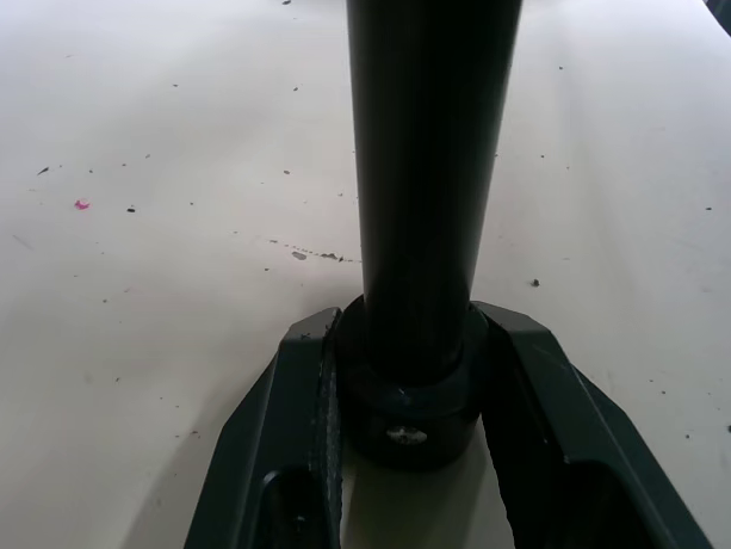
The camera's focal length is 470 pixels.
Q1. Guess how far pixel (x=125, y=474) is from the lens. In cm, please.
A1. 9.2

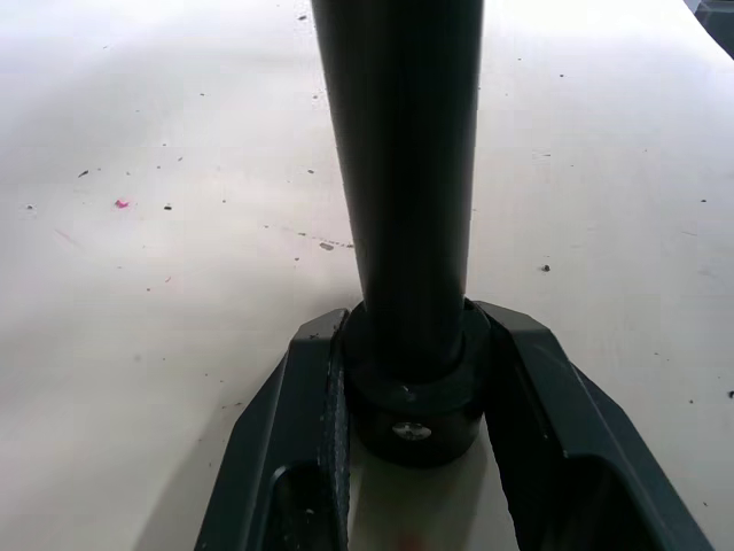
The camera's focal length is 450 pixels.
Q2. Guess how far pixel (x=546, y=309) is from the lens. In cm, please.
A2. 12.1

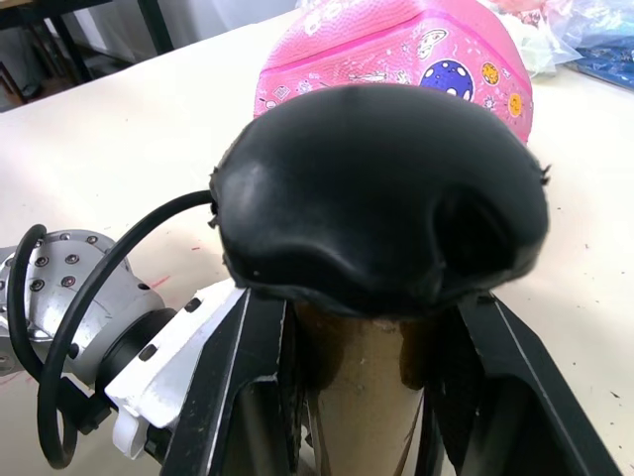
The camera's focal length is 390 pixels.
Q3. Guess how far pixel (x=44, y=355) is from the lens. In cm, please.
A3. 16.5

